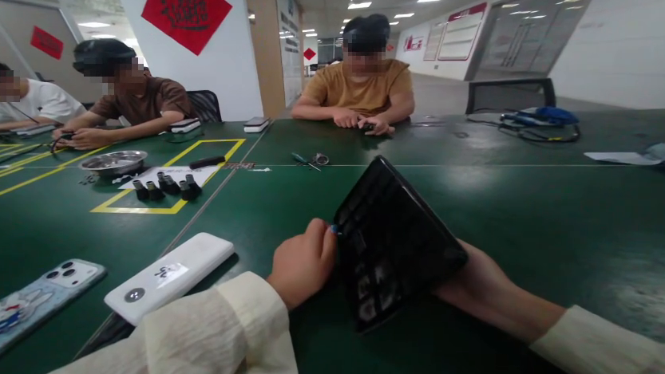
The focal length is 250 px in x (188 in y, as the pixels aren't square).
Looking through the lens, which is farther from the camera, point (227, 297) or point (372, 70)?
point (372, 70)

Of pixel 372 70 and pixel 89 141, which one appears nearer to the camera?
pixel 89 141

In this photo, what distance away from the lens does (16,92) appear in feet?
4.025

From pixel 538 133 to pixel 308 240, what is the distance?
1040 millimetres

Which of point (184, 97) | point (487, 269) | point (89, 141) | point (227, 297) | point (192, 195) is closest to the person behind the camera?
point (227, 297)

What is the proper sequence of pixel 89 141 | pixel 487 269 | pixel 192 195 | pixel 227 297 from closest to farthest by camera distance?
pixel 227 297
pixel 487 269
pixel 192 195
pixel 89 141

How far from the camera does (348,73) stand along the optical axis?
126.5cm

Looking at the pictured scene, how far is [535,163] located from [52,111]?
240.6 centimetres

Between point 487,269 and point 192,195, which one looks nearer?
point 487,269

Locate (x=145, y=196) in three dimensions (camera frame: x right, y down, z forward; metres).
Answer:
(-0.408, 0.030, 0.474)

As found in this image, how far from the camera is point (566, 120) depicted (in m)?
1.075

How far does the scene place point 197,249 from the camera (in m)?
0.317

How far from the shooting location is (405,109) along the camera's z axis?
1.141 m

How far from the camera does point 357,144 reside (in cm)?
87.2

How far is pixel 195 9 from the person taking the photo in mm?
2105

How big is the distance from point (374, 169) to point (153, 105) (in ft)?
4.496

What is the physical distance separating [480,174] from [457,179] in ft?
0.249

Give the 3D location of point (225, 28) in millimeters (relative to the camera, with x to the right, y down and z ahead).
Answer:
(-1085, -2144, 2268)

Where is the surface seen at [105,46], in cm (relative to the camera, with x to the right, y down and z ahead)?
(-92.7, -76.5, 82.4)

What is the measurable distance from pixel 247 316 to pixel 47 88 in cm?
225.9

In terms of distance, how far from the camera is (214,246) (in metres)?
0.327

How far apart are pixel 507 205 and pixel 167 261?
60.7 centimetres

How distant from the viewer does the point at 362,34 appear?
40.89 inches
